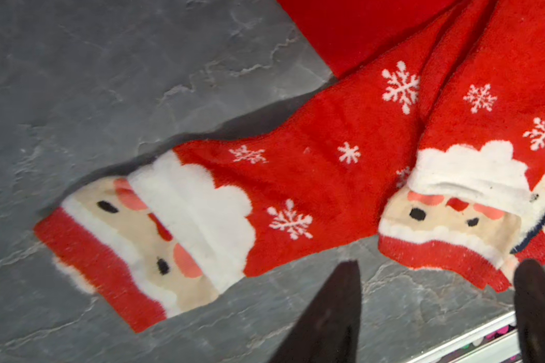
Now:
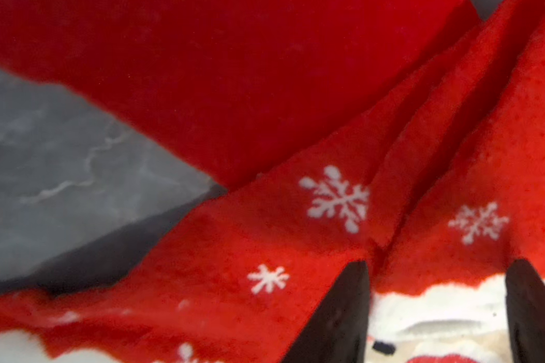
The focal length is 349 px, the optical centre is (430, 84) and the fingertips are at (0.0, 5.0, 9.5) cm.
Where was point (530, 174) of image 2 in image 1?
[507, 67]
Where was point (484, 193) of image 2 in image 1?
[483, 77]
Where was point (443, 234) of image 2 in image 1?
[460, 104]
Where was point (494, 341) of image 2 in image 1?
[491, 235]
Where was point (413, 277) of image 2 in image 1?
[442, 134]
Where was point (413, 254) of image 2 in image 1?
[443, 114]
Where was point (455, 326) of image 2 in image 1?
[465, 191]
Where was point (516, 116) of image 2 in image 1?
[498, 26]
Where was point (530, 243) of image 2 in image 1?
[510, 119]
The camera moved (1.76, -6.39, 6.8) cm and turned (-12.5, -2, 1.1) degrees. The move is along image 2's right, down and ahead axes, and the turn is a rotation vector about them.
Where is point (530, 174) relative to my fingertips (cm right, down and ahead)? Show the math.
Same point in image 1: (507, 67)
Lens distortion: small
Without the rotation = (507, 67) rotated by (12.5, 2, -1.1) degrees = (522, -14)
Parallax in y = -14 - 174 = -188 px
Pixels from centre = -14 - 84 = -98 px
Depth = (focal length · move down - pixels from centre · move ahead) / parallax = (349 · (-6.39) - (-98) · 6.8) / (-188) = (-2230.11 - (-666.4)) / (-188) = -1563.71 / (-188) = 8.3 cm
Right of the camera = (x - centre x) · depth / focal length = (530 - 430) · 8.3 / 349 = 2.4 cm
Down from the camera = (y - centre y) · depth / focal length = (174 - 84) · 8.3 / 349 = 2.1 cm
Offset = (right, down, depth) - fingertips = (2.4, 2.1, 8.3) - (0.0, 5.0, 9.5) = (2.4, -2.9, -1.2) cm
Would closing now pinch that exact spot? no
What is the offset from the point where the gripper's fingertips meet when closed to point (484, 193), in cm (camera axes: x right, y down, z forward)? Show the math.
Same point in image 1: (483, 77)
Lens distortion: small
Without the rotation = (483, 77) rotated by (12.5, 2, -1.1) degrees = (496, -2)
Parallax in y = -2 - 193 = -195 px
Pixels from centre = -2 - 84 = -86 px
Depth = (focal length · move down - pixels from centre · move ahead) / parallax = (349 · (-6.39) - (-86) · 6.8) / (-195) = (-2230.11 - (-584.8)) / (-195) = -1645.31 / (-195) = 8.4 cm
Right of the camera = (x - centre x) · depth / focal length = (484 - 430) · 8.4 / 349 = 1.3 cm
Down from the camera = (y - centre y) · depth / focal length = (193 - 84) · 8.4 / 349 = 2.6 cm
Offset = (right, down, depth) - fingertips = (1.3, 2.6, 8.4) - (0.0, 5.0, 9.5) = (1.3, -2.4, -1.1) cm
Would closing now pinch that exact spot? no
